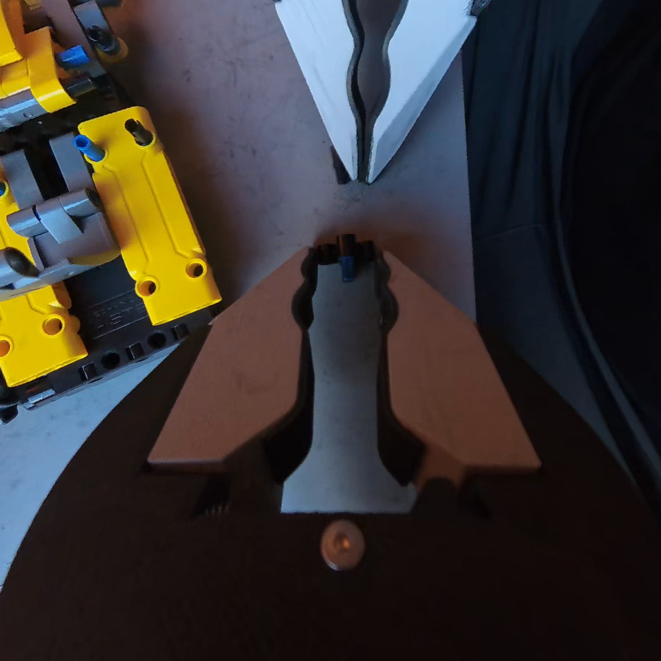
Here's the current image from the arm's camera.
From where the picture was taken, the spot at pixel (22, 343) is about 12.1cm away.
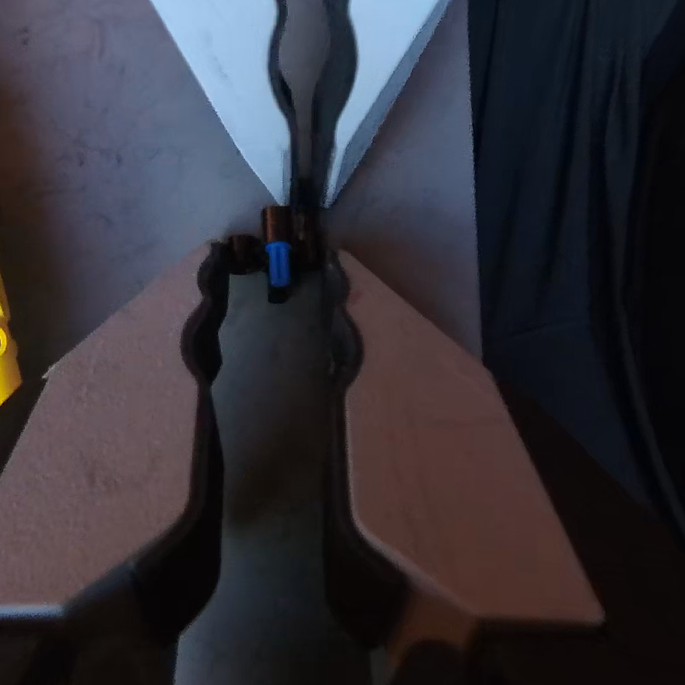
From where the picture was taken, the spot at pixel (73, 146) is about 15.1cm away.
